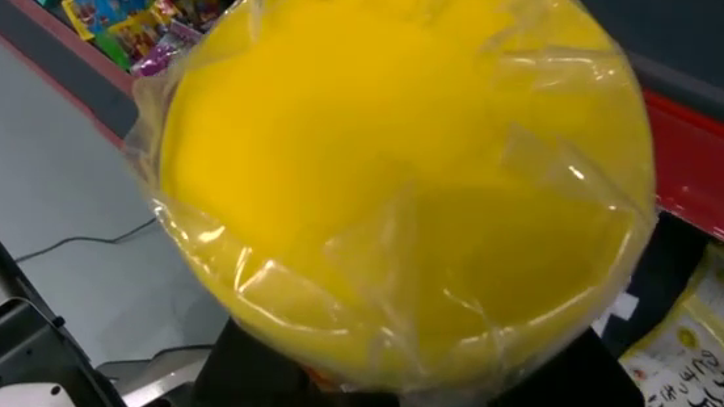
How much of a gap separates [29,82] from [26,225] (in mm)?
549

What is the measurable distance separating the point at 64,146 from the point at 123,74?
70.9cm

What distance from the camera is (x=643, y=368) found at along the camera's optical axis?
1.599 ft

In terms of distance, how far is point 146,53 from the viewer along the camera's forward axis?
31.99 inches

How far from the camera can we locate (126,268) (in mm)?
1166

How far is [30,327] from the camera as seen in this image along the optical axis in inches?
17.53

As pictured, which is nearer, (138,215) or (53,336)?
(53,336)

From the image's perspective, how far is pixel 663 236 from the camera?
583 mm

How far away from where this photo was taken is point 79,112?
1.379m

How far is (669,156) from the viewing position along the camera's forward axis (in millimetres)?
183

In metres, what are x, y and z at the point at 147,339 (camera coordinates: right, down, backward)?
(-0.544, 0.345, -1.081)

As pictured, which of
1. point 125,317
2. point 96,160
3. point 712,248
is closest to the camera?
point 712,248

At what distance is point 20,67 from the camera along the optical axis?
147.7 cm

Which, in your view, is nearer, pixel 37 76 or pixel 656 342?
pixel 656 342

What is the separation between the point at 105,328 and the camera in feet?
3.608

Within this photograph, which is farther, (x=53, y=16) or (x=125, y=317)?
(x=125, y=317)

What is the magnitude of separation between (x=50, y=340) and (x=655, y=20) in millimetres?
576

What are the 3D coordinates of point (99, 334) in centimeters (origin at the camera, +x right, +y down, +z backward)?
(-67.8, 33.7, -109.6)

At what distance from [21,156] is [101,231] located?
413 millimetres

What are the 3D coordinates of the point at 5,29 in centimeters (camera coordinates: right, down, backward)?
(-119.9, -58.6, -143.9)

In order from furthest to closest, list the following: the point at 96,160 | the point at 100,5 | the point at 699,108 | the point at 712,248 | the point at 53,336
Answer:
the point at 96,160 > the point at 100,5 > the point at 712,248 > the point at 53,336 > the point at 699,108

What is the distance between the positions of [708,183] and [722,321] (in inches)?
18.25

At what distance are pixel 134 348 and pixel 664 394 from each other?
1.097m
